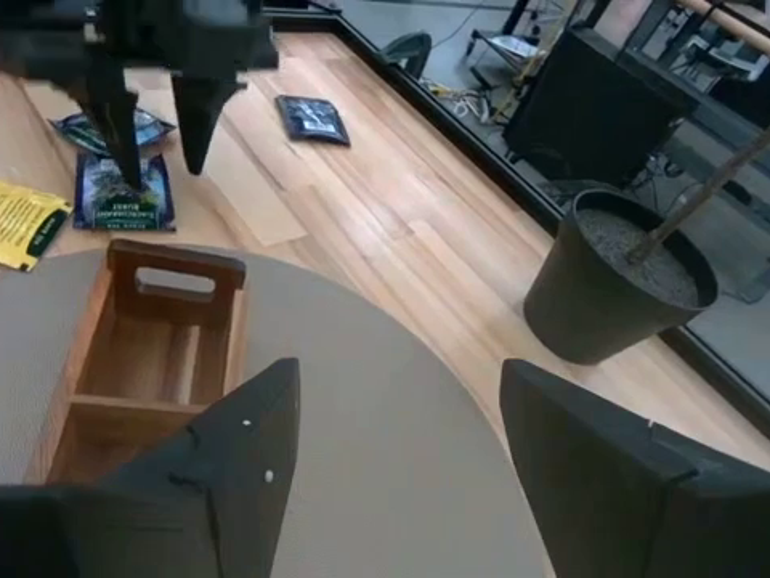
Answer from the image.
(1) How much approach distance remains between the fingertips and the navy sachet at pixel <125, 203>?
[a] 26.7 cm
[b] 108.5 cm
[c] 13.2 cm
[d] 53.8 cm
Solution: [a]
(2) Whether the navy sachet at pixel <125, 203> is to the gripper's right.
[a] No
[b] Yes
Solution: [a]
